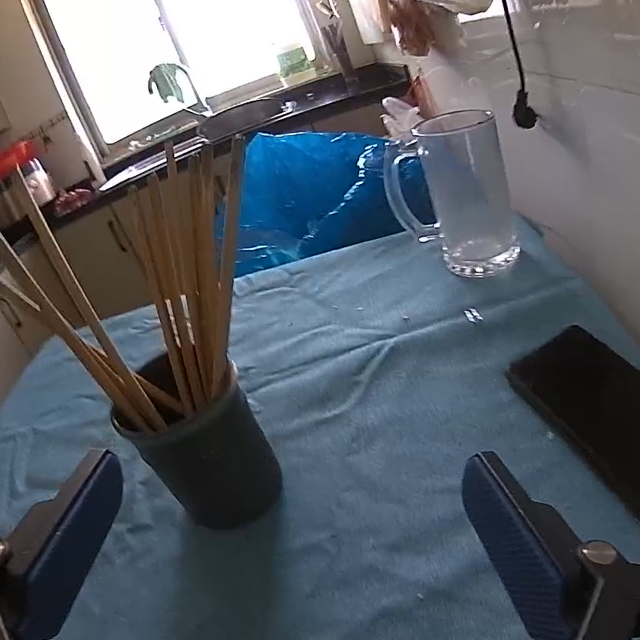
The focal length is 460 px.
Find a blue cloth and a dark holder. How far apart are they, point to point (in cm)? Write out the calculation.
Blue cloth: pixel (343, 638), depth ≈ 19.8 cm
Dark holder: pixel (214, 458), depth ≈ 25.2 cm
Difference across the image ≈ 11.2 cm
Depth difference = 25.2 − 19.8 = 5.4 cm
Straight-line distance = √(difference across the image² + depth difference²) = √(11.2² + 5.4²) = 12.4 cm
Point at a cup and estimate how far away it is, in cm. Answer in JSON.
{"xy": [456, 146], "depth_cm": 36.2}
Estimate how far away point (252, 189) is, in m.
0.774
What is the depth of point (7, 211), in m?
1.424
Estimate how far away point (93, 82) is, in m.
1.804
